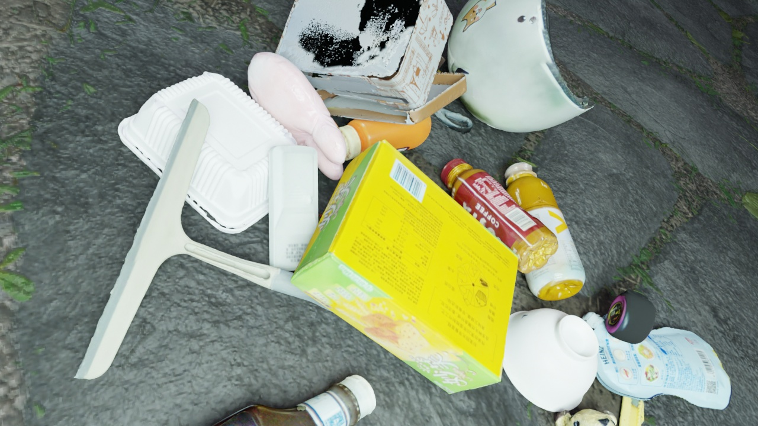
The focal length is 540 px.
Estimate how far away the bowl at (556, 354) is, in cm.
59.0
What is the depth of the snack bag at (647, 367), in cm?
66.1
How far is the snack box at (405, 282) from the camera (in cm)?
53.2
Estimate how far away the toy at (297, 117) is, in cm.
60.4
